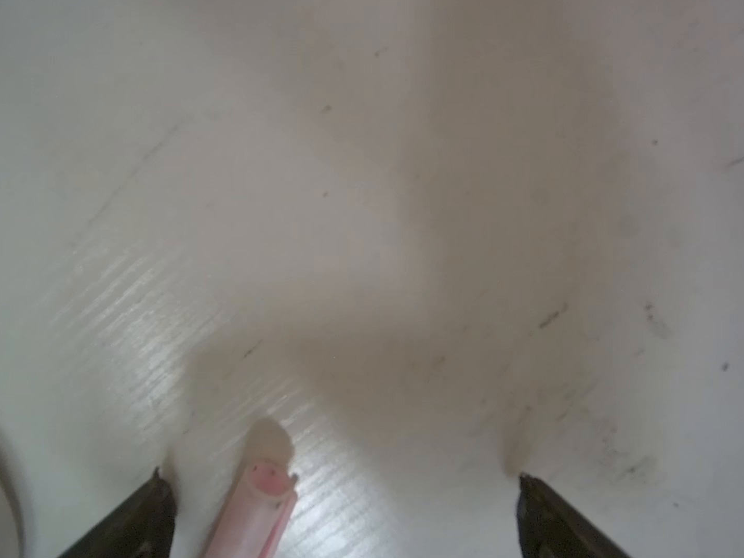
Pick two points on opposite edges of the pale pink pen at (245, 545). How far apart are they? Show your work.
Real span ≈ 1.8 cm
Opposite edges: (214, 532), (271, 557)
Apparent span = √((271 − 214)² + (557 − 532)²) = 62 px
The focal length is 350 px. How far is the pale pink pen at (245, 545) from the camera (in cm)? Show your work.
Distance from the camera = focal length × real span / apparent span = 350 × 1.8 / 62 = 10.2 cm
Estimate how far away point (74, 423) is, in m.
0.092
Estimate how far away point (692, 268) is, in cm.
9.4
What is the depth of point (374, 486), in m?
0.102
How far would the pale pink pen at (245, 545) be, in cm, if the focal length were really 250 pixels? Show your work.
Distance from the camera = focal length × real span / apparent span = 250 × 1.8 / 62 = 7.3 cm
